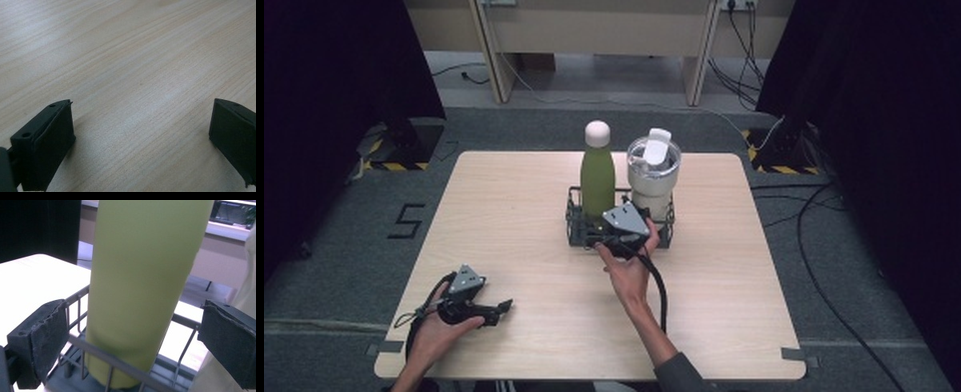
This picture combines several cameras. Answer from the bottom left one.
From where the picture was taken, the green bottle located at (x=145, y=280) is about 10.1 cm away.
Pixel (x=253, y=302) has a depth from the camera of 10.2 cm.
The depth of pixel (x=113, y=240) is 9.6 cm.
